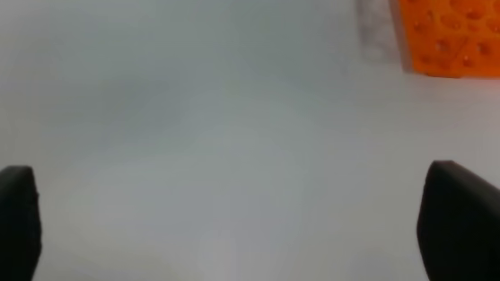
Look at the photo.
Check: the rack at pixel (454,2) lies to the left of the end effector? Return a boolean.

False

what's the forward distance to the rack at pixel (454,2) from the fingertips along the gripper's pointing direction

~12.6 in.

